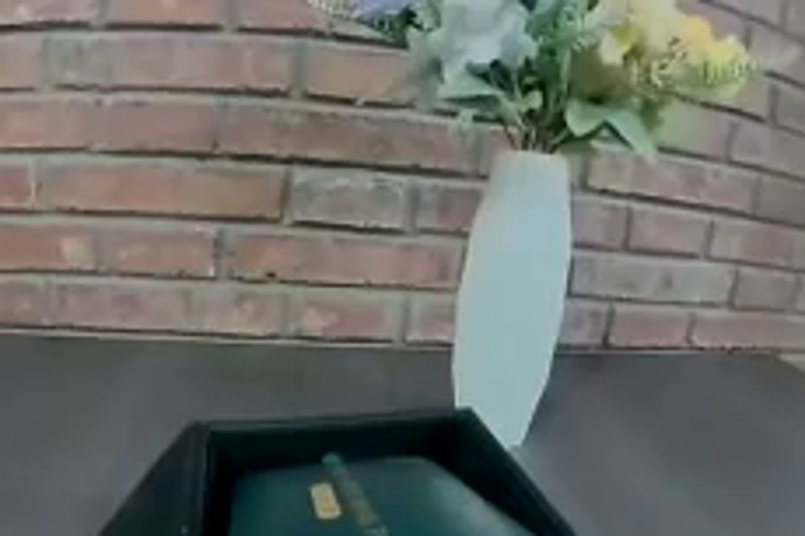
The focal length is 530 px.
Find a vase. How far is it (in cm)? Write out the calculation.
Position in the image: (509, 303)
Edges: (458, 285), (565, 307)
Size in pixels = sqrt((565 - 458)^2 + (307 - 285)^2) = 109 px
Real size ≈ 7.4 cm
Distance from the camera = focal length * real size / size in pixels = 530 * 7.4 / 109 = 36.0 cm
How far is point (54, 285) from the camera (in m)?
0.451
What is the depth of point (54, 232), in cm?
43.5
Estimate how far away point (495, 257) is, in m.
0.339
